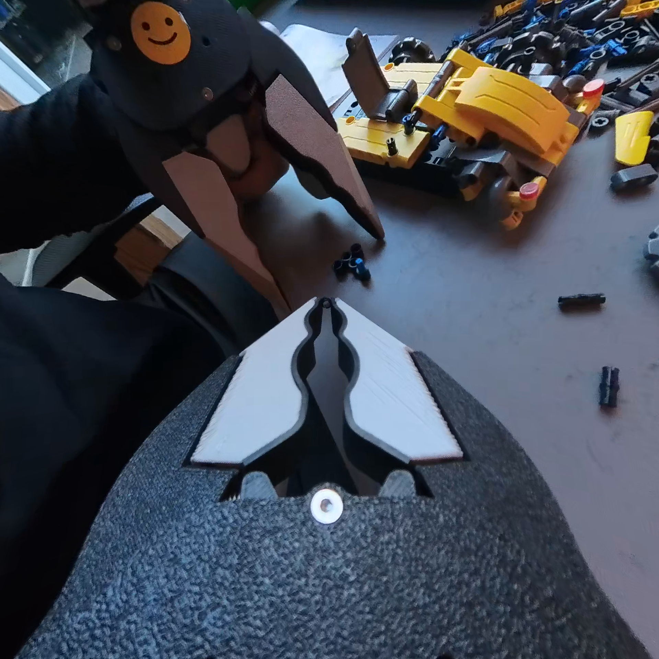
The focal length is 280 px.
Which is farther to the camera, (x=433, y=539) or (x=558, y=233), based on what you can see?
(x=558, y=233)

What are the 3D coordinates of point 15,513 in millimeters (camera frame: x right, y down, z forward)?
(-154, 90, 136)

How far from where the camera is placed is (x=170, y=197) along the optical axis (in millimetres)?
144

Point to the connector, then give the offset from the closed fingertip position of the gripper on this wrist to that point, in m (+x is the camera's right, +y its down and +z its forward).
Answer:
[351, 264], offset (0.014, -0.028, 0.026)

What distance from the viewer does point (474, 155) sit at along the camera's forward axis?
0.144 meters

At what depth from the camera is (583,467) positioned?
0.107 meters

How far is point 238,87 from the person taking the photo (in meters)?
0.144

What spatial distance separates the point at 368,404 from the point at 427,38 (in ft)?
1.137

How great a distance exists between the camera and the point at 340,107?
0.258 meters

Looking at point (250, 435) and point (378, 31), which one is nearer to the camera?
point (250, 435)

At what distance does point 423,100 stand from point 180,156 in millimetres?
129

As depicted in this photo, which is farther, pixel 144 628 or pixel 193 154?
pixel 193 154

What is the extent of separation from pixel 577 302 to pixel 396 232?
10.2cm

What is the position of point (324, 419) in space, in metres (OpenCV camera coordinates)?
(-0.003, 0.049, 0.150)

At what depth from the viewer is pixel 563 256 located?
5.54 inches

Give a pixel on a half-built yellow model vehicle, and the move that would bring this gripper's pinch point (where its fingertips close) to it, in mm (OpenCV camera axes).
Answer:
(463, 117), offset (69, -95, -11)

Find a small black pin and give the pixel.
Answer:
[325,303]

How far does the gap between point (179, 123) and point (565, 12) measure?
27.6 centimetres

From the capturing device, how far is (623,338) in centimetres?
11.9

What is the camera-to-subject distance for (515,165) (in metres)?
0.139
